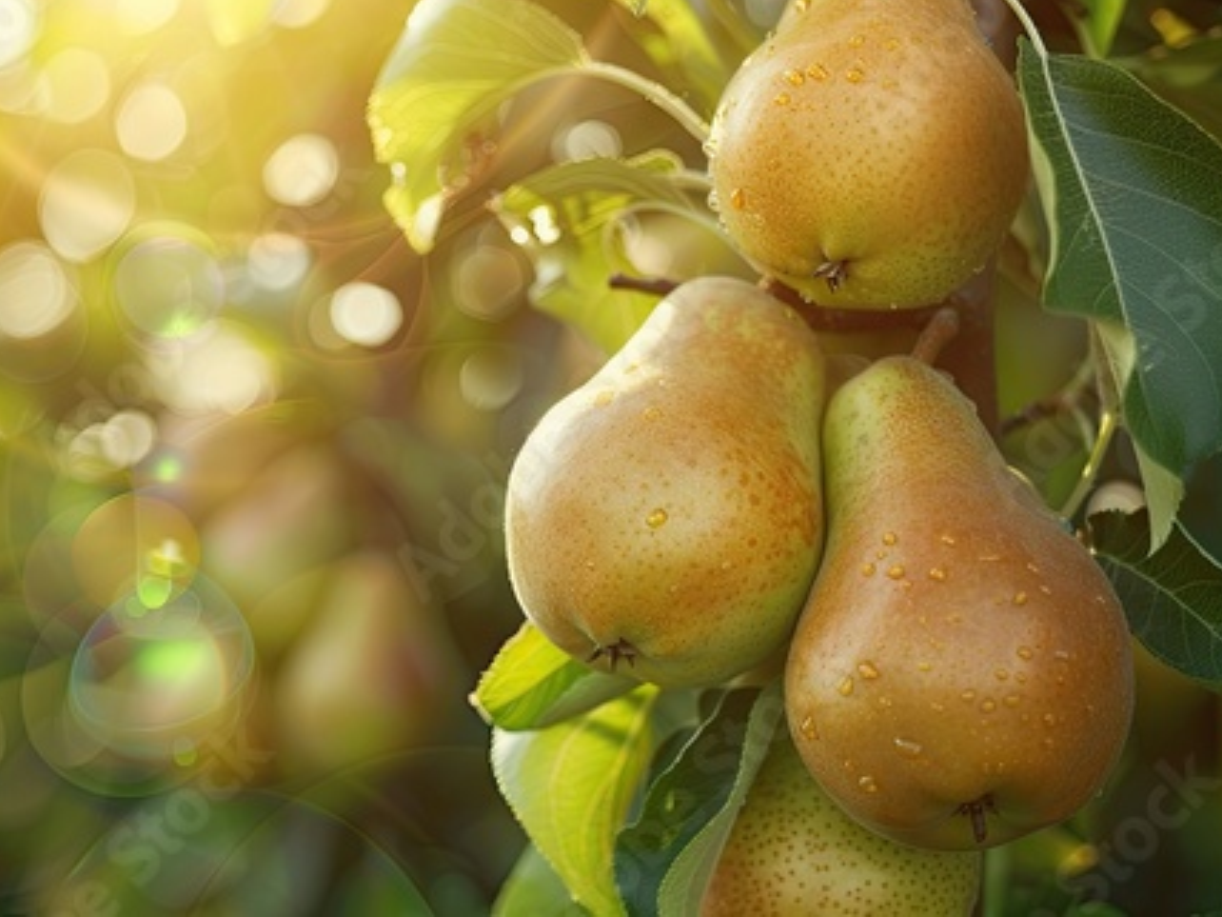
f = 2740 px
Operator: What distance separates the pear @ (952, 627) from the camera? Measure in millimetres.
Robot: Approximately 533 millimetres.
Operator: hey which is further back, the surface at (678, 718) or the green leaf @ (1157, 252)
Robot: My answer is the surface at (678, 718).
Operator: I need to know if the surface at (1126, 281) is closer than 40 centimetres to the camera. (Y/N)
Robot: N
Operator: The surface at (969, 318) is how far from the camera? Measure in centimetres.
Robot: I'd say 61.8 centimetres.
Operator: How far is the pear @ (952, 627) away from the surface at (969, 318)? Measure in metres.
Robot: ~0.107 metres
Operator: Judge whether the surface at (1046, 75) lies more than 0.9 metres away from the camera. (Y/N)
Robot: N
